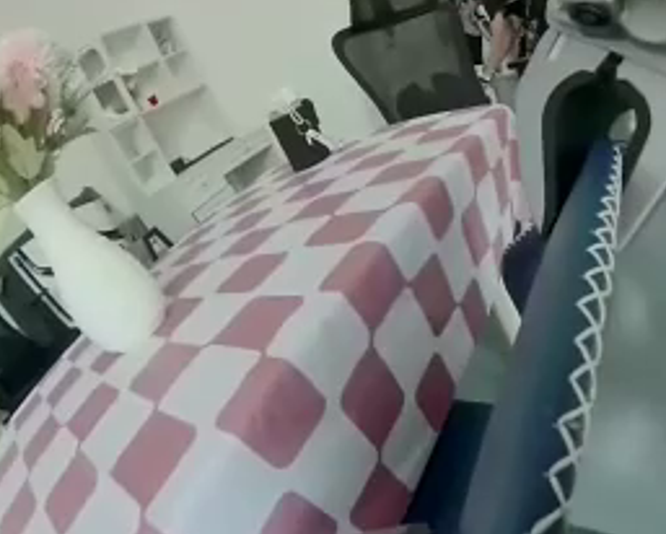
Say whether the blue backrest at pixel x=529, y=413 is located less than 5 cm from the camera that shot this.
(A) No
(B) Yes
A
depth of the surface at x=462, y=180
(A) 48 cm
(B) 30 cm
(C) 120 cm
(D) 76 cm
A
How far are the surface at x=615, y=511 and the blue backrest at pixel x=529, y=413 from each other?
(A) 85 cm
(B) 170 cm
A
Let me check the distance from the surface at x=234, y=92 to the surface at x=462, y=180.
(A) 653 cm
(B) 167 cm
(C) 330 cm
C
